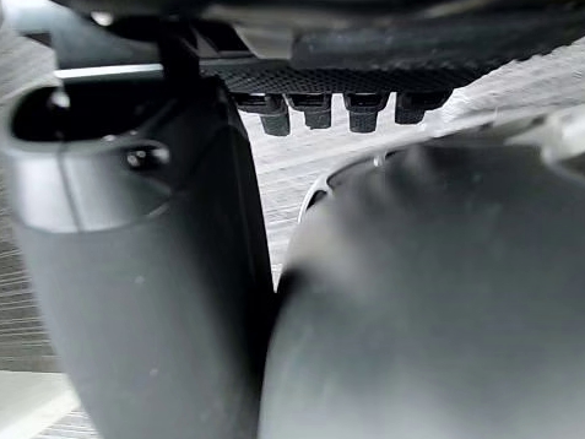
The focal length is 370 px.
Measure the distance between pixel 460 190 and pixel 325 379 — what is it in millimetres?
63

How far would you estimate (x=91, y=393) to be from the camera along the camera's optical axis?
0.071 meters

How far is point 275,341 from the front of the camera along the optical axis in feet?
0.262

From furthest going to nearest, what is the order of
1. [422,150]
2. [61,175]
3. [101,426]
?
[422,150] > [101,426] > [61,175]

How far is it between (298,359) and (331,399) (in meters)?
0.011

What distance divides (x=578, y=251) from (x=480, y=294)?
0.065 ft

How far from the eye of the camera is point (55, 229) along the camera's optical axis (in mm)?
57

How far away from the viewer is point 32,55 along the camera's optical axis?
3.141 feet

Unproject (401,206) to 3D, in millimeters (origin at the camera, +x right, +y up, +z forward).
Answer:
(31, 4, 102)

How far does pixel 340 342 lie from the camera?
2.69 inches

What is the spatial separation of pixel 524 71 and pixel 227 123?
0.580 m

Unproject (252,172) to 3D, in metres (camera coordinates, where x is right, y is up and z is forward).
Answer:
(-0.008, 0.010, 0.076)

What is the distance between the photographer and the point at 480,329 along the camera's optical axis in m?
0.059

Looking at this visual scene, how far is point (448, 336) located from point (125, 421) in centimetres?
6.0

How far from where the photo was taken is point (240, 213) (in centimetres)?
7.2

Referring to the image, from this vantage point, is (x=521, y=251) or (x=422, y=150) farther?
(x=422, y=150)

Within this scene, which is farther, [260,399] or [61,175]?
[260,399]

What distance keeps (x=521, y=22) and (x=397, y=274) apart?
4.9cm

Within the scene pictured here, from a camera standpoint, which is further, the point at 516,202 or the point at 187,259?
the point at 516,202

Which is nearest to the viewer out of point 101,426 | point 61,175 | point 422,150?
point 61,175

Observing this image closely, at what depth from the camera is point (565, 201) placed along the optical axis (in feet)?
0.267

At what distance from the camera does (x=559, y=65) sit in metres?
0.472

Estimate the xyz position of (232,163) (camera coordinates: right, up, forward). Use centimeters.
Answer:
(-1.1, 1.0, 6.9)
